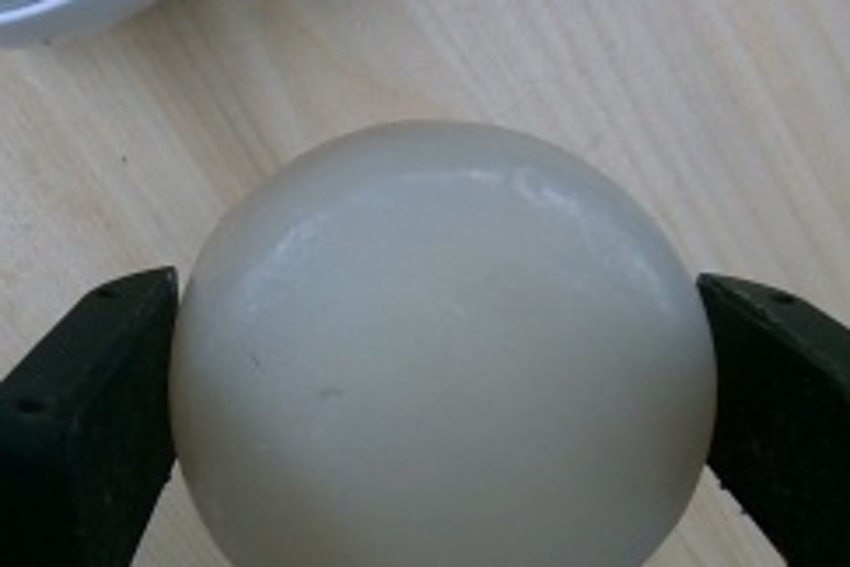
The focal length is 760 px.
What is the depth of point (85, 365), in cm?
7.2
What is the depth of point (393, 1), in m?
0.176
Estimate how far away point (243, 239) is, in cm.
7.8
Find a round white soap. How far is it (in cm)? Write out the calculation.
Pixel: (445, 372)
Endpoints: (173, 388), (711, 388)
Apparent size = 711 - 173 = 538 px
Actual size: about 5.8 cm
Distance from the camera = focal length * actual size / apparent size = 760 * 5.8 / 538 = 8.2 cm
